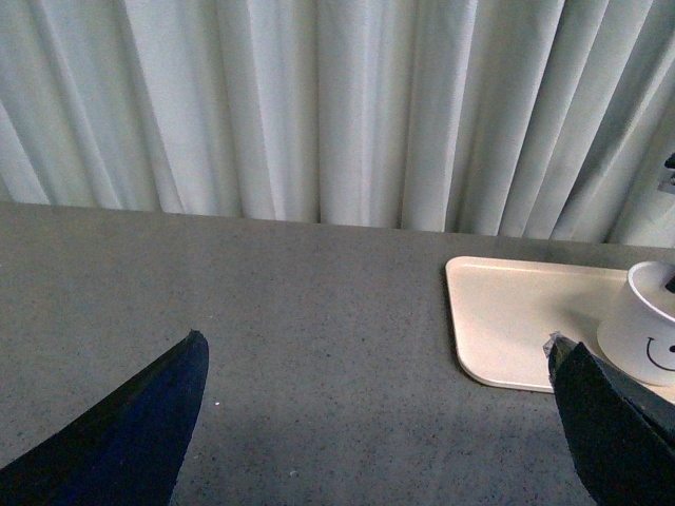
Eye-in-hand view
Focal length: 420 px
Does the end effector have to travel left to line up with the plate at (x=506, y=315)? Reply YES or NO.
NO.
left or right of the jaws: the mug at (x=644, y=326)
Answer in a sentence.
The lateral correction needed for the mug at (x=644, y=326) is to the right.
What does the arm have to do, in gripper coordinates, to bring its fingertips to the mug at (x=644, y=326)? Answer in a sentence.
Using the gripper's own axes, the move from the fingertips to the mug at (x=644, y=326) is 25.8 centimetres right, 16.2 centimetres down and 20.6 centimetres forward.
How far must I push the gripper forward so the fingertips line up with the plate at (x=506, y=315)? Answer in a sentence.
The remaining forward travel before the fingers are even with the plate at (x=506, y=315) is 31.1 centimetres.
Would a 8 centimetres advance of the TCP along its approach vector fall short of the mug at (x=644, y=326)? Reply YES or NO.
YES.
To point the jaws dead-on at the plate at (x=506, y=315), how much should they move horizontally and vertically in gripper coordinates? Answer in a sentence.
To center the plate at (x=506, y=315) on the tool axis, the gripper moves 18.9 centimetres right and 23.1 centimetres down.
